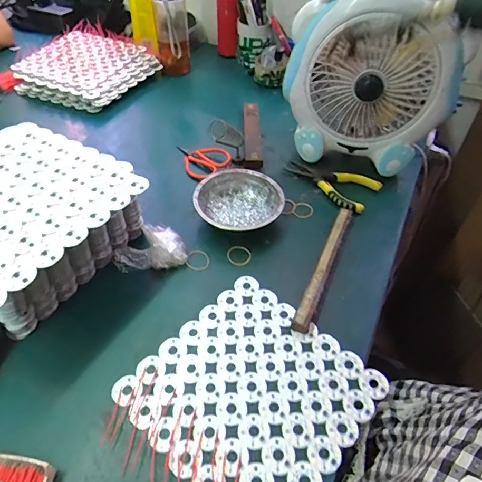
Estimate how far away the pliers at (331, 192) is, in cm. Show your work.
Opposite edges: (285, 168), (383, 185)
Real span across the view ≈ 16.1 cm
Span in the image = √((383 - 285)² + (185 - 168)²) = 99 px
Focal length ≈ 380 px
Distance = focal length · real span / span in the image = 380 · 16.1 / 99 = 61.8 cm
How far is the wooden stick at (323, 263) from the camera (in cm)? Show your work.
Opposite edges: (349, 210), (298, 331)
Real span across the view ≈ 17.5 cm
Span in the image = √((349 - 298)² + (331 - 210)²) = 131 px
Distance = focal length · real span / span in the image = 380 · 17.5 / 131 = 50.8 cm
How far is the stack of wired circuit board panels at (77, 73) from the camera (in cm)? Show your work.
Opposite edges: (10, 69), (162, 66)
Real span across the view ≈ 34.5 cm
Span in the image = √((162 - 10)² + (69 - 66)²) = 152 px
Distance = focal length · real span / span in the image = 380 · 34.5 / 152 = 86.2 cm
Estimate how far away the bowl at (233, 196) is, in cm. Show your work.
Opposite edges: (192, 200), (285, 200)
Real span across the view ≈ 13.8 cm
Span in the image = 285 - 192 = 93 px
Distance = focal length · real span / span in the image = 380 · 13.8 / 93 = 56.4 cm
